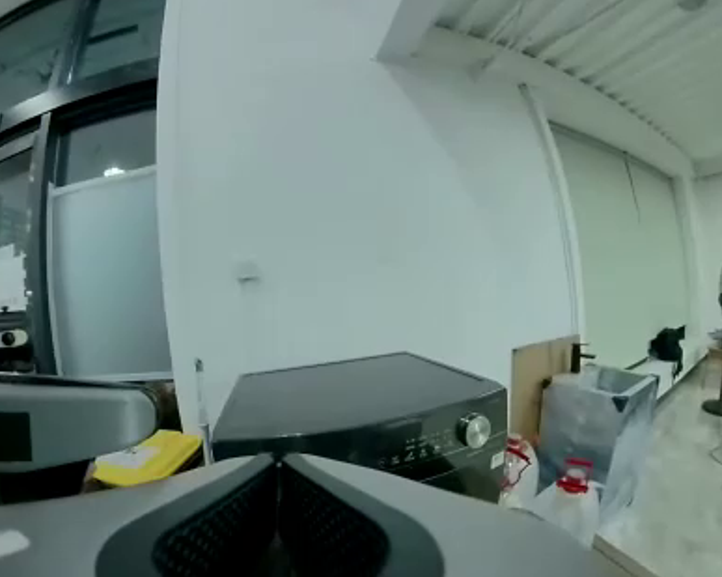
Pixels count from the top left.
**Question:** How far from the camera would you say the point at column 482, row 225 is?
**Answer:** 155.8 cm

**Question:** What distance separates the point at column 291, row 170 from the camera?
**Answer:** 123.2 cm

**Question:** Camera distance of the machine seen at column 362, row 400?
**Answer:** 57.2 cm

